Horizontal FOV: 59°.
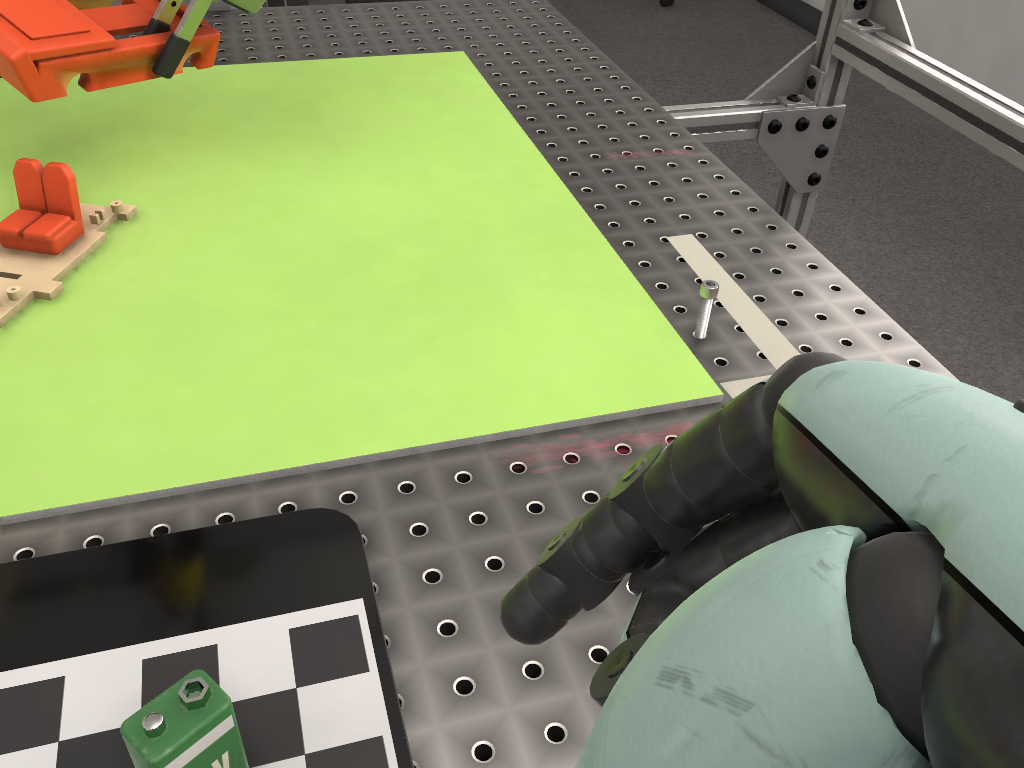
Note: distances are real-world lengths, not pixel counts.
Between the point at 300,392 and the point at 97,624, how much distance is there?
5.67 inches

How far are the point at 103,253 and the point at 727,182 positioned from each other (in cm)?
41.4

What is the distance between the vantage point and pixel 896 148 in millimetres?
2965

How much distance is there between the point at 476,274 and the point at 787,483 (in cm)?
43.4

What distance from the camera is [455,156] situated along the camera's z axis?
0.650 m

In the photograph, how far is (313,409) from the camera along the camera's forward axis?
0.425 meters

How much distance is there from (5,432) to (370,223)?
0.246 metres

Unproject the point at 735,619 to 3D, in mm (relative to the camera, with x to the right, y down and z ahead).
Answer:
(19, 20, 77)

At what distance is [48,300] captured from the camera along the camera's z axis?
0.487 m

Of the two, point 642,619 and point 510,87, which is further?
point 510,87

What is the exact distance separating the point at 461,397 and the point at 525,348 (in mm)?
52

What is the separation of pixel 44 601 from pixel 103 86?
1.177ft

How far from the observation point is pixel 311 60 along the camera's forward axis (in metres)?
0.792

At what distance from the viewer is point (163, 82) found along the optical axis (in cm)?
73.7

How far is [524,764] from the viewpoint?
0.976 ft

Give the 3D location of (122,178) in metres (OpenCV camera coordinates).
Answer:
(-0.258, -0.136, 0.602)

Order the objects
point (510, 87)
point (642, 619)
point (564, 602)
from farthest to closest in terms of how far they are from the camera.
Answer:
point (510, 87) > point (564, 602) > point (642, 619)

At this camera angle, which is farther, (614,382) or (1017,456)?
(614,382)

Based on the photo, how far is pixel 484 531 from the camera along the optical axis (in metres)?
0.377

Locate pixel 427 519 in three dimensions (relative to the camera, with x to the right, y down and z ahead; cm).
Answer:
(-3.5, 5.7, 38.0)

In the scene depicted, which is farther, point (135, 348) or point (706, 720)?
point (135, 348)

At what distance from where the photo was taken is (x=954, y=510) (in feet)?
0.242

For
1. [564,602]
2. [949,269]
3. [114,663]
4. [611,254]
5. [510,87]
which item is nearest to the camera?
[564,602]
